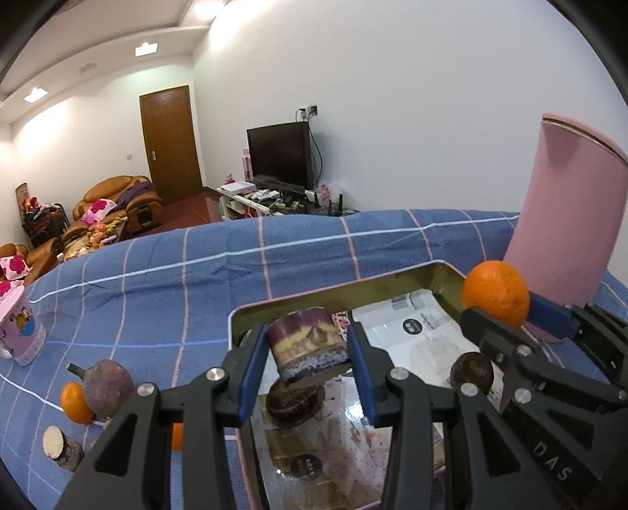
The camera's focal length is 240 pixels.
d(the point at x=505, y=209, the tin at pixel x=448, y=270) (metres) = 0.9
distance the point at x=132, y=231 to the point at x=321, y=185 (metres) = 2.5
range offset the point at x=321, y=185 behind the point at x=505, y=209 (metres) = 0.8
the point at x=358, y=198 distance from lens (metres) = 1.4
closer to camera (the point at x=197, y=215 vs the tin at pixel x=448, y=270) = tin at pixel x=448, y=270
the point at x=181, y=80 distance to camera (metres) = 2.7
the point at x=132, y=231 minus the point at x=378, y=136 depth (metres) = 1.4
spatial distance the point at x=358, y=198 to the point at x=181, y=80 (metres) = 4.0
